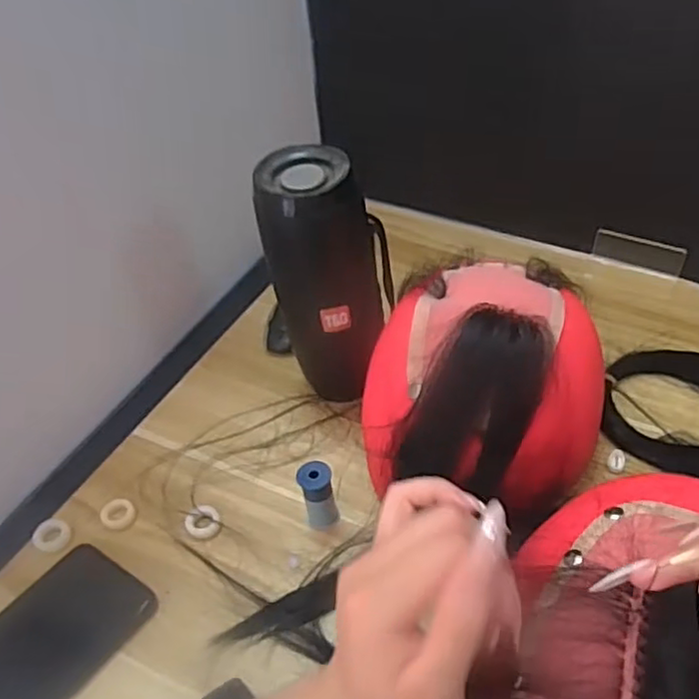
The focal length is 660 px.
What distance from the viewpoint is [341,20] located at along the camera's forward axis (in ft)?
1.98

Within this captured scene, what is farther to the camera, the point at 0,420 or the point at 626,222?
the point at 626,222

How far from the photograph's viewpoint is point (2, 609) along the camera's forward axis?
0.42 metres

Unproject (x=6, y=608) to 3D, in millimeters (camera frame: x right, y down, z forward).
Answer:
(-217, 168, 418)

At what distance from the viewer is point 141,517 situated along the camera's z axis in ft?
1.50

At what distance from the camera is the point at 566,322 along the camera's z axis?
403mm

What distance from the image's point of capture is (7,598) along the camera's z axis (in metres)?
0.42

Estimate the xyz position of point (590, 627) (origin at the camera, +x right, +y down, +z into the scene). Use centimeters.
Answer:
(10.5, 12.2, 26.1)

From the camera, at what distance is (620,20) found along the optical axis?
23.37 inches

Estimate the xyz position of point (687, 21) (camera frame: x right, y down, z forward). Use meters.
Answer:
(0.282, -0.263, 0.576)

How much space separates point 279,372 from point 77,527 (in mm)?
192

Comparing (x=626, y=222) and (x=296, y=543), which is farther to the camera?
(x=626, y=222)

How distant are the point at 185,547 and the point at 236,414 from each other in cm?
12.3

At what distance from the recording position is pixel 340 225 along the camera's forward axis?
17.77 inches

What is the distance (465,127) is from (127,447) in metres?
0.41

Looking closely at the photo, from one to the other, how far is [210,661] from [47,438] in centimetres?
20.5

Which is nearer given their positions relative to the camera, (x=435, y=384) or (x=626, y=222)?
(x=435, y=384)

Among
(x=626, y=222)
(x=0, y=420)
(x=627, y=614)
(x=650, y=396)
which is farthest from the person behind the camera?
(x=626, y=222)

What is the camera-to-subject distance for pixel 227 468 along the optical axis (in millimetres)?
486

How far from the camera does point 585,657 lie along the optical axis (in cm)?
25.7

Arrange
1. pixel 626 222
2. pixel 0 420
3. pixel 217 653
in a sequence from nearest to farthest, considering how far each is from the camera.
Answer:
pixel 217 653 → pixel 0 420 → pixel 626 222

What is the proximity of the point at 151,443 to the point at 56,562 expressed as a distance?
10.9 centimetres

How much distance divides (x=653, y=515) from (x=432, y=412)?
138 mm
